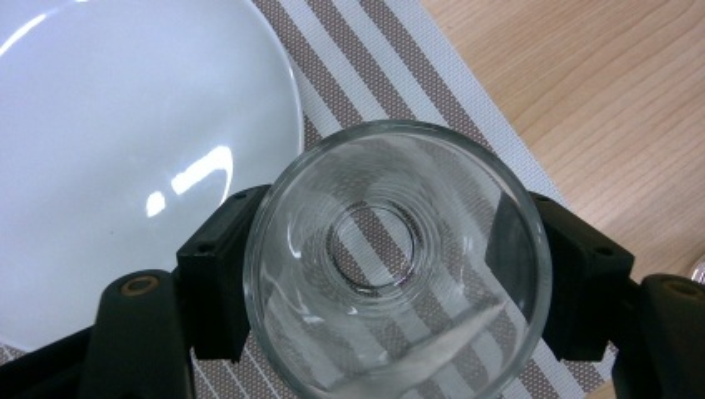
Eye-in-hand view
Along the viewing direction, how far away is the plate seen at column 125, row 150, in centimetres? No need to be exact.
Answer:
18 centimetres.
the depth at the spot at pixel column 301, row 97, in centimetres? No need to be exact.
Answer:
19 centimetres.
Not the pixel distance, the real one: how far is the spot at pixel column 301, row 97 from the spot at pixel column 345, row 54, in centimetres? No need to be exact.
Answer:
3 centimetres.
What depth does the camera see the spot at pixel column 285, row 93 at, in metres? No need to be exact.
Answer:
0.17 metres.
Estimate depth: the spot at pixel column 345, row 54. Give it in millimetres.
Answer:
187 millimetres.
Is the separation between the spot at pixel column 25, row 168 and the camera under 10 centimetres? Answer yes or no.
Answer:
No.
